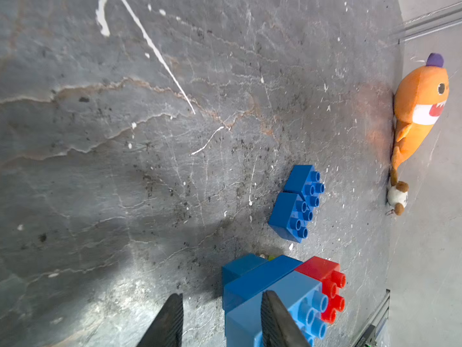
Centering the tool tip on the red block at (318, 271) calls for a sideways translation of 6.5 centimeters to the right.
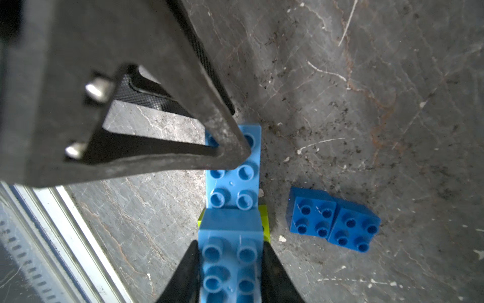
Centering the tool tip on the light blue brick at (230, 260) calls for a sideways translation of 0.2 centimeters to the left.
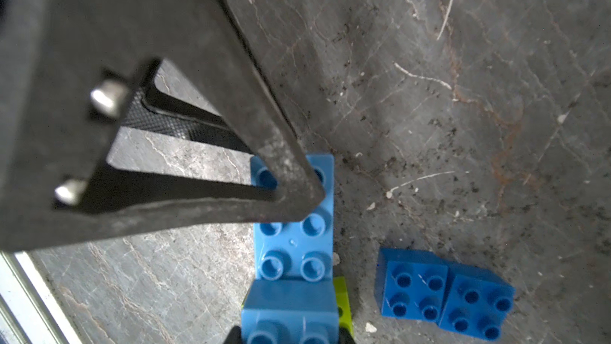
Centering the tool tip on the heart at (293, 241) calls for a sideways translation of 0.1 centimeters to the left.
